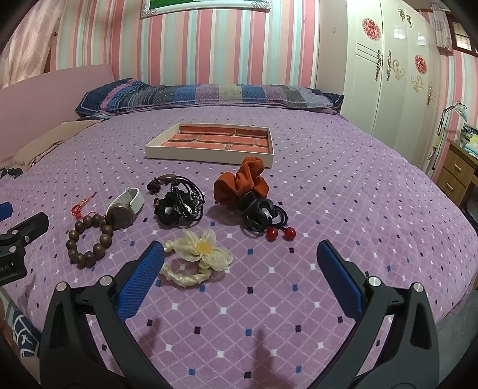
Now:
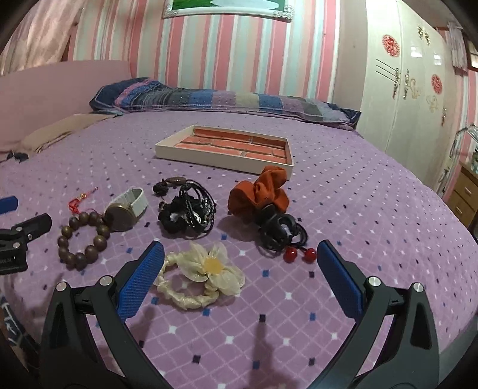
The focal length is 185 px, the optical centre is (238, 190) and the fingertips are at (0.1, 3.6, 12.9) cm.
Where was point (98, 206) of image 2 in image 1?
[99, 208]
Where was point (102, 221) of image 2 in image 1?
[105, 222]
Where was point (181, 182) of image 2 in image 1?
[171, 179]
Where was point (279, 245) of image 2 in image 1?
[261, 227]
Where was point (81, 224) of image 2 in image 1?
[86, 227]
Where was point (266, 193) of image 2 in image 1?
[245, 181]
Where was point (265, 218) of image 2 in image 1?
[246, 204]
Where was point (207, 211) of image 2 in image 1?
[196, 202]
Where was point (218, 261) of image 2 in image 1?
[208, 243]
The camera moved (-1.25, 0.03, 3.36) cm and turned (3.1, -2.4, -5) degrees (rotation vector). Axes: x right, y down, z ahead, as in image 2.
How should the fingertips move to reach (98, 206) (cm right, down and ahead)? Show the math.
Match in image 1: (99, 208)
Lens distortion: too large to triangulate
Depth by eye ≈ 24.6 cm
Right of the camera ≈ -23.7 cm
Down from the camera ≈ 2.6 cm
Offset = (right, down, depth) - fingertips = (-23.7, 2.6, 24.6) - (0.1, 3.6, 12.9) = (-23.8, -1.0, 11.7) cm
Between the fingers? no
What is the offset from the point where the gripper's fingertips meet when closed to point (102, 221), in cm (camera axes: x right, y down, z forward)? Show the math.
Match in image 1: (105, 222)
Lens distortion: too large to triangulate
Depth by eye ≈ 20.7 cm
Right of the camera ≈ -19.3 cm
Down from the camera ≈ 4.3 cm
Offset = (right, down, depth) - fingertips = (-19.3, 4.3, 20.7) - (0.1, 3.6, 12.9) = (-19.4, 0.7, 7.8) cm
Between the fingers? no
